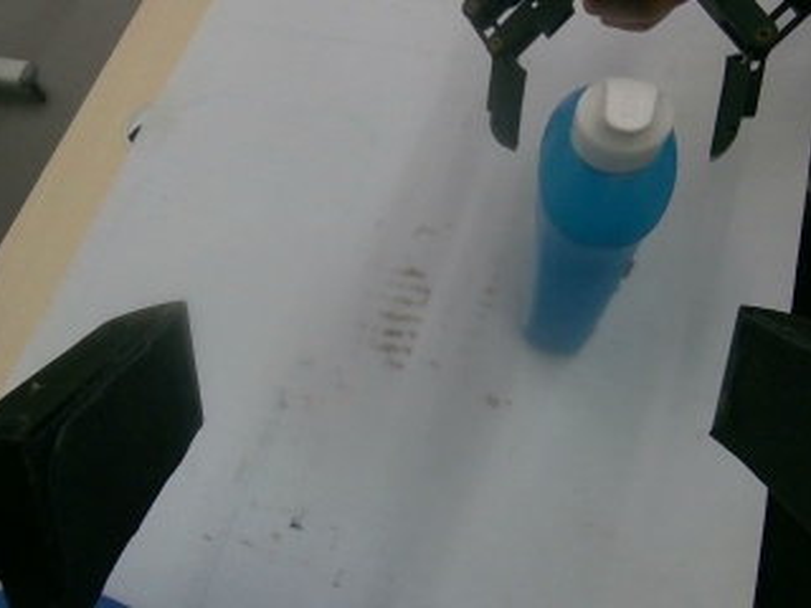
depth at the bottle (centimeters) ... 19.1
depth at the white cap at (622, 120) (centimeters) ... 17.9
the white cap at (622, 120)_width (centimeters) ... 3.2
